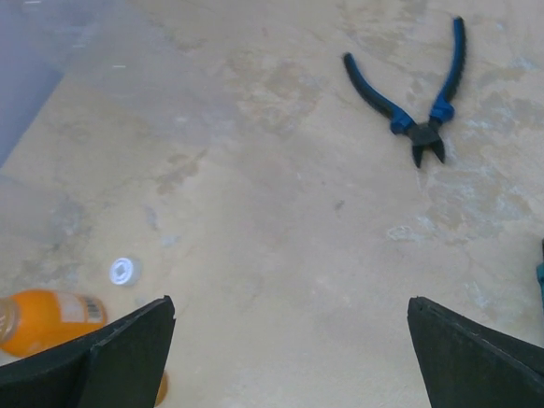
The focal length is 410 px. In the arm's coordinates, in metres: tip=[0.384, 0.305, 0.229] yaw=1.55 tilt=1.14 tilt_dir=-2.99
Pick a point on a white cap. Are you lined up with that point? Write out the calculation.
White cap: pixel (125, 268)
Where the gripper would land if it went straight down: (381, 342)
Error right in the picture ~ -0.263 m
Error up in the picture ~ 0.082 m
Picture right, in the arm's axes = (cos(yaw), sin(yaw)) = (cos(1.55), sin(1.55)) = (0.021, 1.000)
Picture up, in the arm's axes = (-sin(yaw), cos(yaw)) = (-1.000, 0.021)
Move = error right * picture right + error up * picture up = -0.263 * (0.021, 1.000) + 0.082 * (-1.000, 0.021) = (-0.088, -0.261) m
Goal = tip + move = (0.384, 0.305) + (-0.088, -0.261) = (0.296, 0.044) m
Length of the move = sqrt((-0.088)**2 + (-0.261)**2) = 0.275 m
Lined up (within 0.02 m)? 0.275 >= 0.02, so no
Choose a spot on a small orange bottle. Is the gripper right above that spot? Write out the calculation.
Small orange bottle: pixel (26, 322)
Where the gripper would land if it went straight down: (381, 342)
Error right in the picture ~ -0.298 m
Error up in the picture ~ 0.020 m
Picture right, in the arm's axes = (cos(yaw), sin(yaw)) = (cos(1.55), sin(1.55)) = (0.021, 1.000)
Picture up, in the arm's axes = (-sin(yaw), cos(yaw)) = (-1.000, 0.021)
Move = error right * picture right + error up * picture up = -0.298 * (0.021, 1.000) + 0.020 * (-1.000, 0.021) = (-0.026, -0.298) m
Goal = tip + move = (0.384, 0.305) + (-0.026, -0.298) = (0.358, 0.007) m
Length of the move = sqrt((-0.026)**2 + (-0.298)**2) = 0.299 m
Lined up (within 0.02 m)? 0.299 >= 0.02, so no
